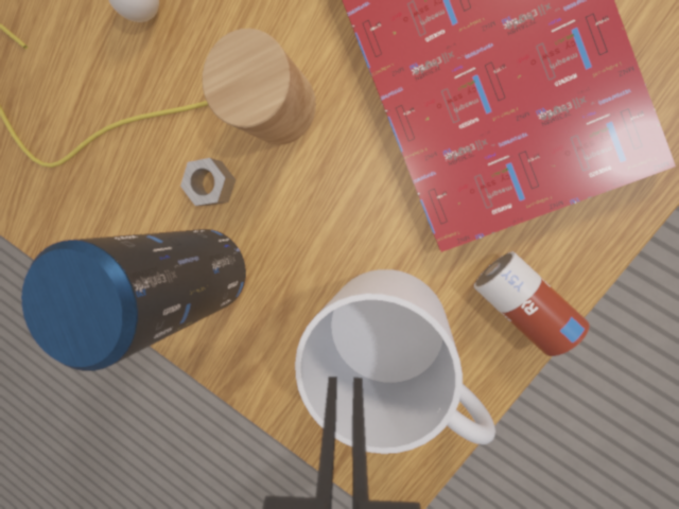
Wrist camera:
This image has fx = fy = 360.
how far is the mug near (388, 365) from the cylinder near (258, 87) in real life
20.5 centimeters.
how far is the book near (508, 105) from point (523, 397) in real life
91.7 centimeters.
how far is the nut near (197, 177) from point (34, 135) in real life
16.5 centimeters.
how far is the can near (126, 292) from point (510, 442) in real life
106.3 centimeters.
